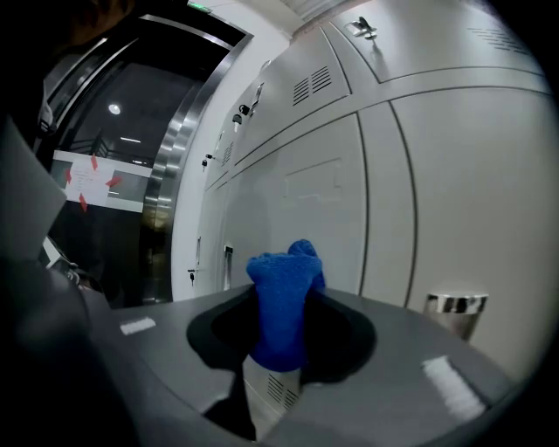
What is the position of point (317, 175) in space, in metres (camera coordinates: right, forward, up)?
(0.034, 0.114, 0.042)

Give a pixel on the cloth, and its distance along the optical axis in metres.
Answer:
[281,301], 0.084 metres

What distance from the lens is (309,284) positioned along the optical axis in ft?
0.300

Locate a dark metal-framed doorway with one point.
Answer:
[131,175]

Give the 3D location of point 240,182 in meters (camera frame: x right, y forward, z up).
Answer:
(-0.074, 0.235, 0.073)

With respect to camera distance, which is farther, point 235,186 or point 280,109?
point 235,186

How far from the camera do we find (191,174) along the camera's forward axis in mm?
485

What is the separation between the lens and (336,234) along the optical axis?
93 millimetres

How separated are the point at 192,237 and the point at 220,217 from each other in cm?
30.1

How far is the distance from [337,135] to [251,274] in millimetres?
138

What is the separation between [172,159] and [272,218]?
56.9 centimetres

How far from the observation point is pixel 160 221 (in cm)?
39.9

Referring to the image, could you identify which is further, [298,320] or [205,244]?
[205,244]

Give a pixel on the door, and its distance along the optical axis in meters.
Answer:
(314,218), 0.110 meters

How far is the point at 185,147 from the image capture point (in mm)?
456

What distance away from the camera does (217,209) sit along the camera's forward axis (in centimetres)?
31.4

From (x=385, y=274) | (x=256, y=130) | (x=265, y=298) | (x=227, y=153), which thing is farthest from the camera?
(x=227, y=153)

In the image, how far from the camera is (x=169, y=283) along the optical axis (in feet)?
1.313

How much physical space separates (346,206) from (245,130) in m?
0.300

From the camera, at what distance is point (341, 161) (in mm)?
97
